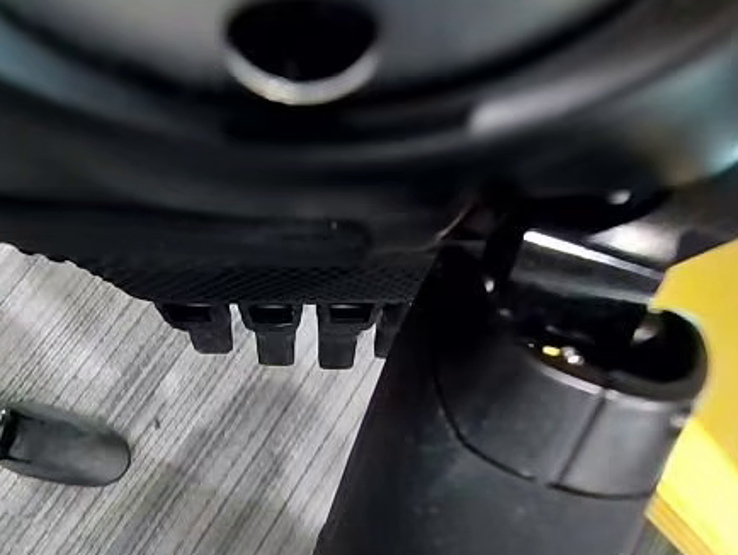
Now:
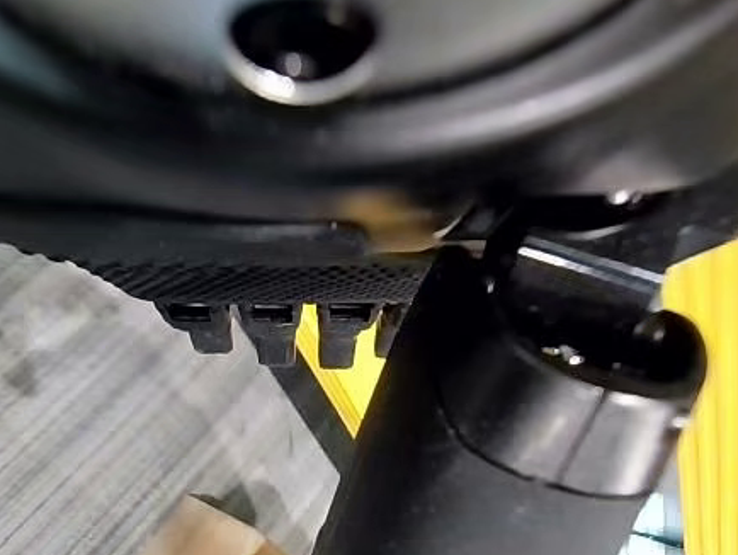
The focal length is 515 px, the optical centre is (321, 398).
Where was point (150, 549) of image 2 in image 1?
out of view
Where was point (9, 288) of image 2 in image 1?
[156, 375]
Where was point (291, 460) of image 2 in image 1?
hidden
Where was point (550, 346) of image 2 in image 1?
on the gripper
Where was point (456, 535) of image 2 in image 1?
on the gripper
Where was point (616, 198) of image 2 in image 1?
on the gripper
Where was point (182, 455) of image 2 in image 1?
hidden
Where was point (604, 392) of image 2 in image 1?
on the gripper
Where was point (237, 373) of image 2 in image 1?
hidden
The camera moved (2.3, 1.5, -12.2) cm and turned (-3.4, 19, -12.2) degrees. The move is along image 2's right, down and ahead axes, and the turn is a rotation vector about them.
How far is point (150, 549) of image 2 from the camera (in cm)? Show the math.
Same point in image 1: out of view, so can't triangulate
Depth by eye ~ 70.4 cm
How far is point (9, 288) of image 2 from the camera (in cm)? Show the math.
Same point in image 1: (156, 375)
Lens distortion: small
With the camera's turn undone = (156, 375) rotated by (3.4, -19, 12.2) degrees = (-50, 275)
Parallax in x = -50 - 9 = -59 px
Pixels from centre = -50 - 321 = -371 px
Depth = (focal length * move right - pixels from centre * move ahead) / parallax = (515 * 2.3 - (-371) * (-12.2)) / (-59) = (1184.5 - 4526.2) / (-59) = -3341.7 / (-59) = 56.6 cm
